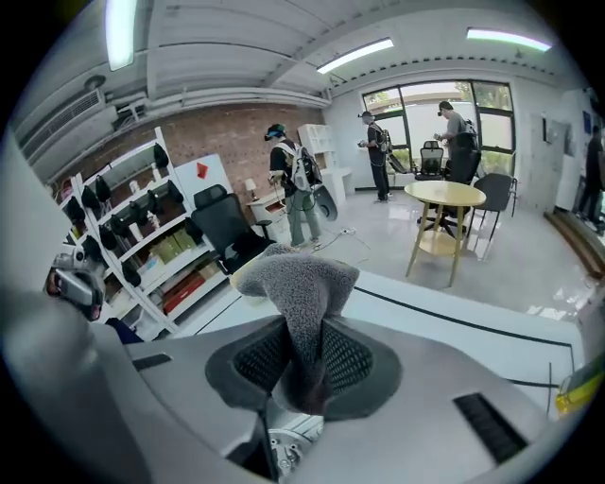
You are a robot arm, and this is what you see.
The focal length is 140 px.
Straight-line distance, the cloth seen at (302, 279) to the spot at pixel (377, 236)? Round it. Say it as you would aloud.
=> two hundred centimetres
How far do you reckon the spot at pixel (181, 177) is from the spot at pixel (393, 125)? Round it. Say it as you would aloud.
=> four hundred fifty-five centimetres
Estimate the distance between the camera and the cloth seen at (302, 279). Round it. Say it as you would aloud.
=> nine centimetres
Can you measure the spot at pixel (340, 235) to the spot at pixel (353, 143)? Round it. Say it as you would aloud.
=> three hundred twelve centimetres
what is distance of the spot at pixel (277, 354) to the camera
Round it. Say it as you would aloud.
=> eight centimetres
